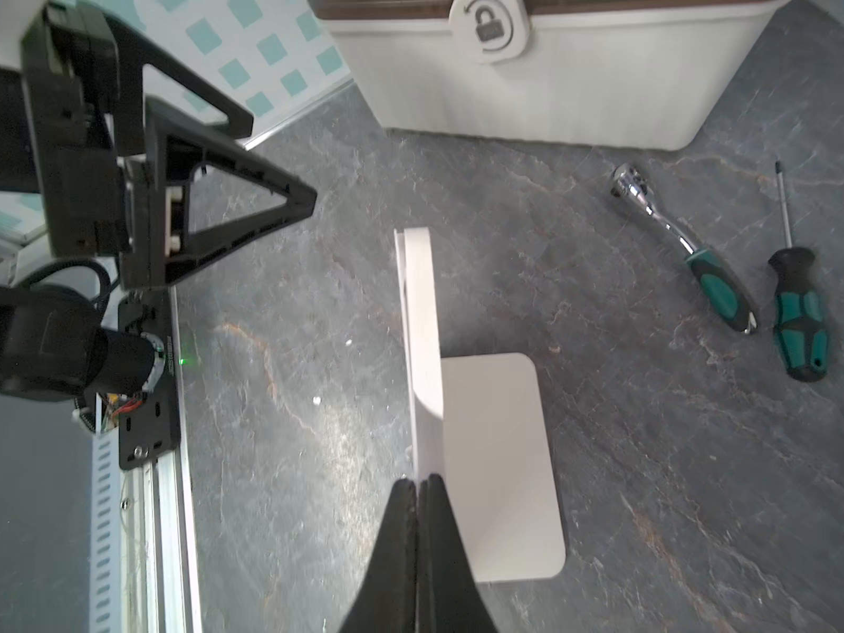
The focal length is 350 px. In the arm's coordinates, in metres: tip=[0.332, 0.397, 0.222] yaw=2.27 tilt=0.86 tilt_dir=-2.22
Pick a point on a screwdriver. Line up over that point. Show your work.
Screwdriver: pixel (802, 339)
Spot straight below the gripper: (483, 472)
Gap right in the picture ≈ 0.217 m
Gap up in the picture ≈ 0.080 m
Picture right, in the arm's axes = (cos(yaw), sin(yaw)) = (cos(2.27), sin(2.27)) = (-0.644, 0.765)
Picture up, in the arm's axes = (-sin(yaw), cos(yaw)) = (-0.765, -0.644)
Move = gap right × picture right + gap up × picture up = 0.217 × (-0.644, 0.765) + 0.080 × (-0.765, -0.644) = (-0.201, 0.114) m
New position = tip + move = (0.332, 0.397) + (-0.201, 0.114) = (0.131, 0.511) m
Length of the move = √((-0.201)² + 0.114²) = 0.231 m
Lined up before moving (within 0.02 m)? 0.231 ≥ 0.02, so no
